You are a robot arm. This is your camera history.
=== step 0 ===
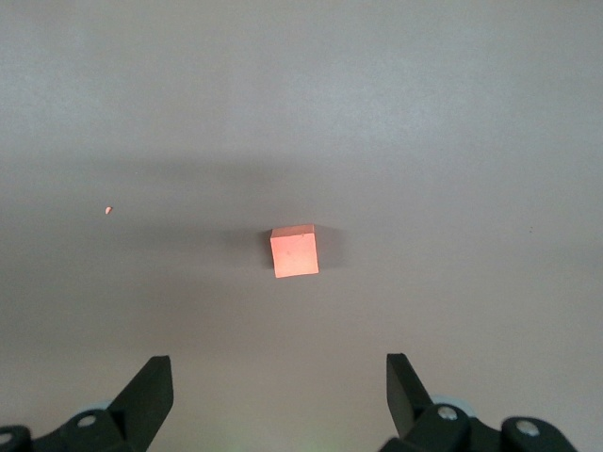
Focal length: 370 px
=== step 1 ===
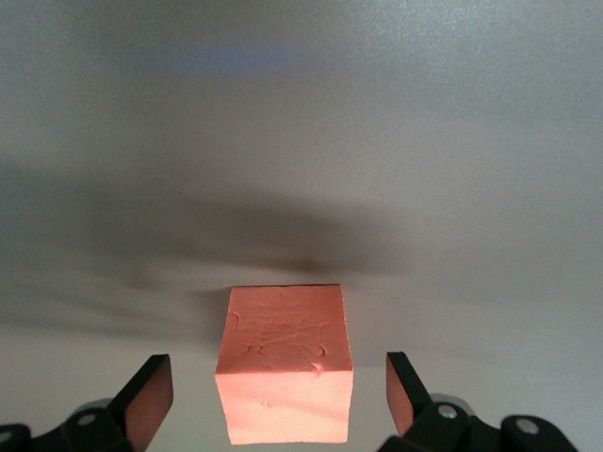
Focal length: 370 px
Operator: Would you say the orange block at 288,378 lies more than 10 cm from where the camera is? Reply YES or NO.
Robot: YES
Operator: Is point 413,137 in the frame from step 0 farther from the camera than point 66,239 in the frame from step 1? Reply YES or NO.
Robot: YES
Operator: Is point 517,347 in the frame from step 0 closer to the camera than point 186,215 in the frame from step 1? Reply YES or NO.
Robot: NO
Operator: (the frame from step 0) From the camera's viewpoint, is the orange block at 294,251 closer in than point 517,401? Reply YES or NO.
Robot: YES
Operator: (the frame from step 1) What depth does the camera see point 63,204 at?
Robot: 18.2 cm
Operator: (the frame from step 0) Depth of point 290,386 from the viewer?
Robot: 63.7 cm
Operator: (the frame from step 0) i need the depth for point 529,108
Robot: 51.2 cm
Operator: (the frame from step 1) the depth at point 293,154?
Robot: 16.7 cm
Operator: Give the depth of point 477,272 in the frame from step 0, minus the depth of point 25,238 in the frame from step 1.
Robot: 38.4 cm
